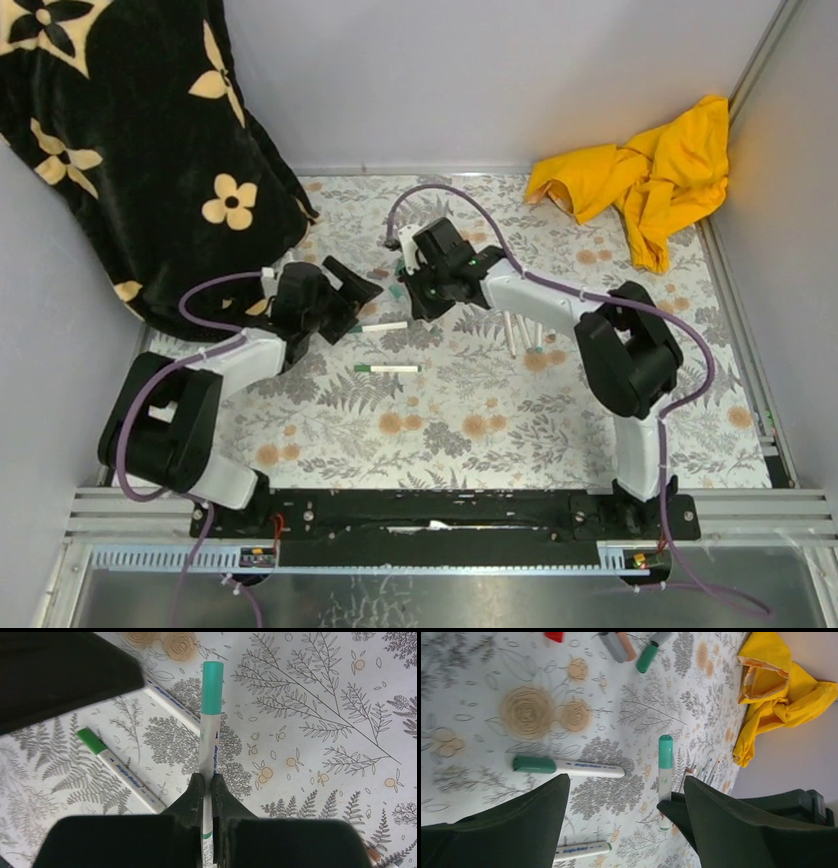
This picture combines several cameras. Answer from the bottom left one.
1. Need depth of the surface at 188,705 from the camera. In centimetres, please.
Maybe 19.9 centimetres.
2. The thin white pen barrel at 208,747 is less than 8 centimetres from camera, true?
no
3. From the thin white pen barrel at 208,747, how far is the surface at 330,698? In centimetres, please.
Straight line: 12.2 centimetres.
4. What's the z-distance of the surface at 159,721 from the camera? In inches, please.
Around 8.1 inches.
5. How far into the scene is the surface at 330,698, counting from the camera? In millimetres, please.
Estimated at 181 millimetres.
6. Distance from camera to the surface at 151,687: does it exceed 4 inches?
yes
